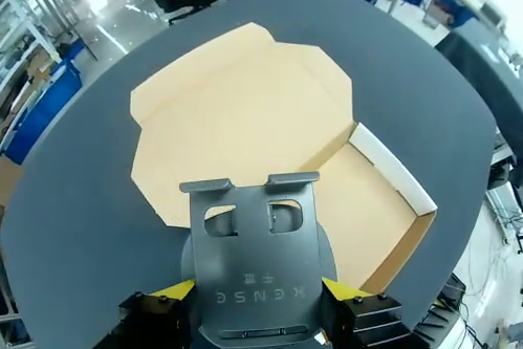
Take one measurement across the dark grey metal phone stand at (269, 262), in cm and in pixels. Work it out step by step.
Physical size ≈ 6.0 cm
Endpoints: (195, 270), (319, 258)
Apparent size = √((319 - 195)² + (270 - 258)²) = 125 px
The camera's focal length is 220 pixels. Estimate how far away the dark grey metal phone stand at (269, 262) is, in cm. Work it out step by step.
Depth = focal length × physical size / apparent size = 220 × 6.0 / 125 = 10.6 cm
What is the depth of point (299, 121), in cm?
22.2
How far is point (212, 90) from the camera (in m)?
0.206
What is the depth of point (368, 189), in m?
0.253
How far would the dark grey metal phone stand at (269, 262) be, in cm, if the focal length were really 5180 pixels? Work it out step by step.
Depth = focal length × physical size / apparent size = 5180 × 6.0 / 125 = 248.6 cm
